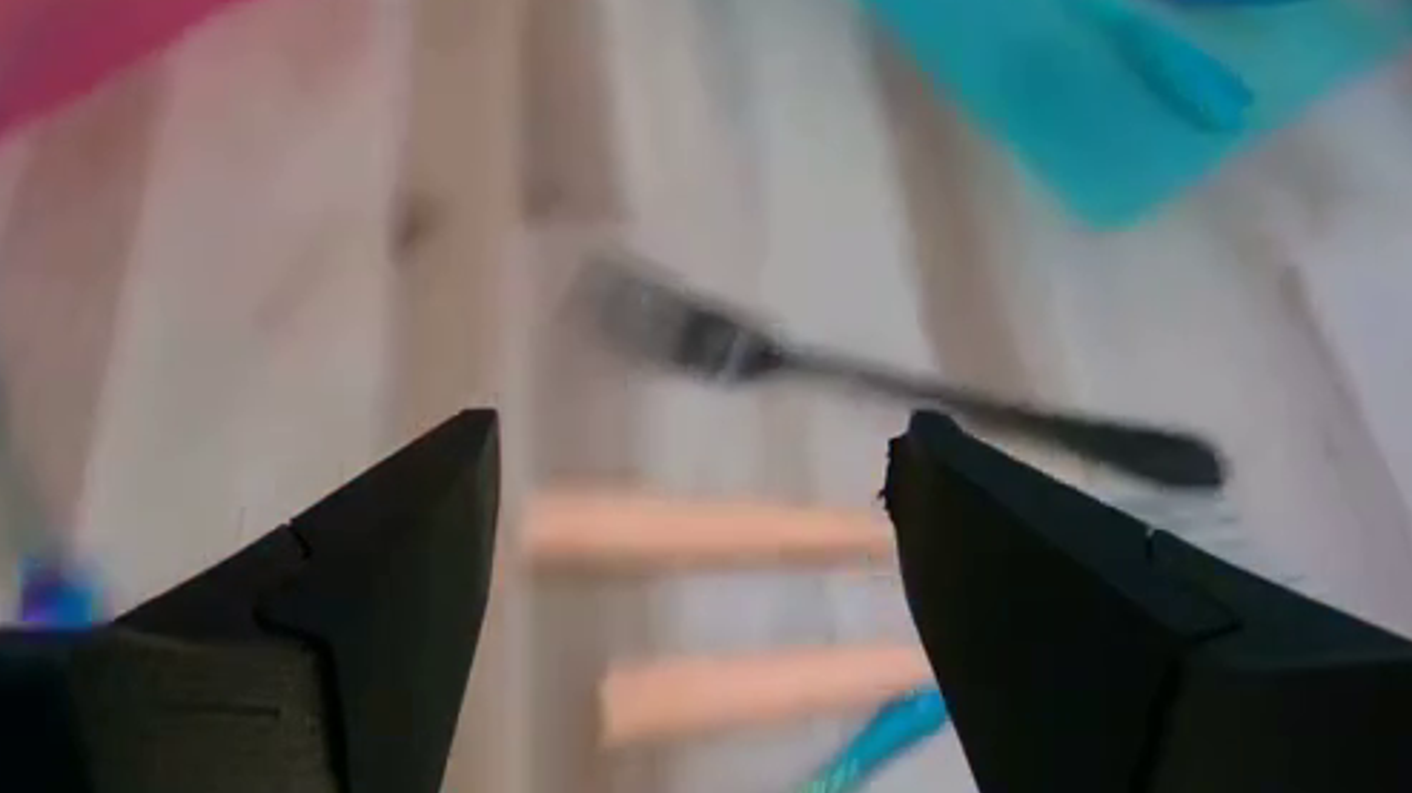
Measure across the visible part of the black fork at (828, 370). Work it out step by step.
Physical size ≈ 20.5 cm
Edges: (568, 287), (1209, 492)
Size in pixels = √((1209 − 568)² + (492 − 287)²) = 673 px
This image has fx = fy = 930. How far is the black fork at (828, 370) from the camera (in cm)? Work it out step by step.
Depth = focal length × physical size / size in pixels = 930 × 20.5 / 673 = 28.3 cm
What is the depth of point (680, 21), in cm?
35.6
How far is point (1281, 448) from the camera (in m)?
0.283
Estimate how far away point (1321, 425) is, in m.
0.286
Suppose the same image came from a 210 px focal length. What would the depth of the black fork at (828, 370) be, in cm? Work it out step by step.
Depth = focal length × physical size / size in pixels = 210 × 20.5 / 673 = 6.4 cm
